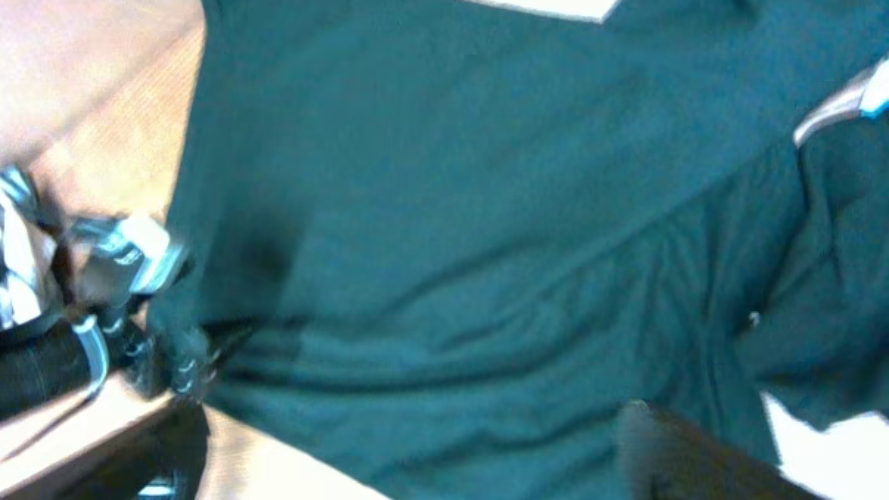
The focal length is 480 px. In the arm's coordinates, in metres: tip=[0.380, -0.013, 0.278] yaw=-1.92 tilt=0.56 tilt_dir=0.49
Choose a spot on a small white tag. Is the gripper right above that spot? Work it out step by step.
Small white tag: pixel (575, 5)
Spot straight below the gripper: (578, 271)
Offset right in the image ≈ -0.007 m
Offset up in the image ≈ 0.193 m
Image right, in the arm's axes = (cos(yaw), sin(yaw)) = (cos(-1.92), sin(-1.92)) = (-0.342, -0.940)
Image up, in the arm's axes = (-sin(yaw), cos(yaw)) = (0.940, -0.342)
Move = offset right × image right + offset up × image up = -0.007 × (-0.342, -0.940) + 0.193 × (0.940, -0.342) = (0.184, -0.059) m
Goal = tip + move = (0.380, -0.013) + (0.184, -0.059) = (0.564, -0.072) m
Length of the move = √(0.184² + (-0.059)²) = 0.193 m
Lined up (within 0.02 m)? 0.193 ≥ 0.02, so no
